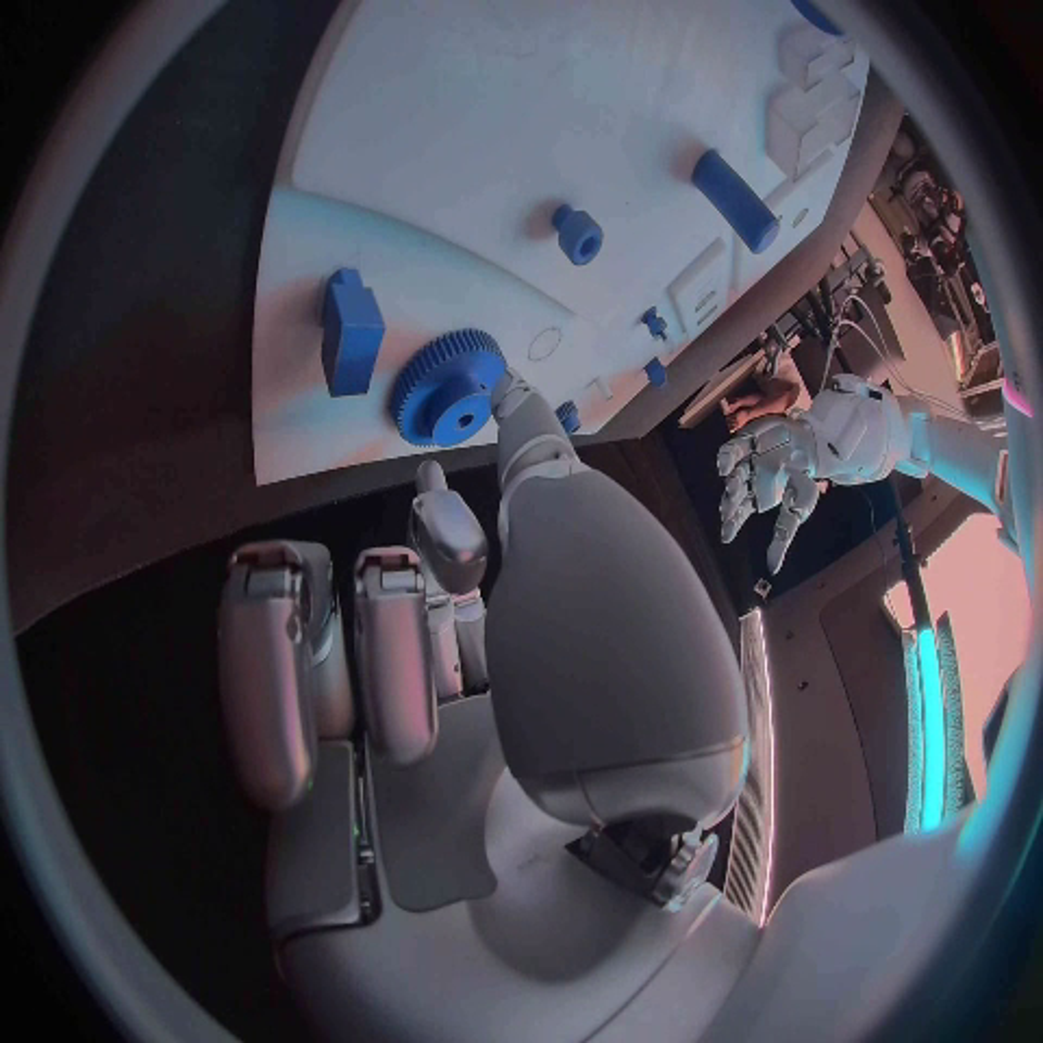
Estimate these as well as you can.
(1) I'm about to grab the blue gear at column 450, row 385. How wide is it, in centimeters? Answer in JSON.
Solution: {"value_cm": 5.8}
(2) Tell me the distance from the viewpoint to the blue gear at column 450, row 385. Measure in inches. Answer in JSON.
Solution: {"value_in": 4.9}
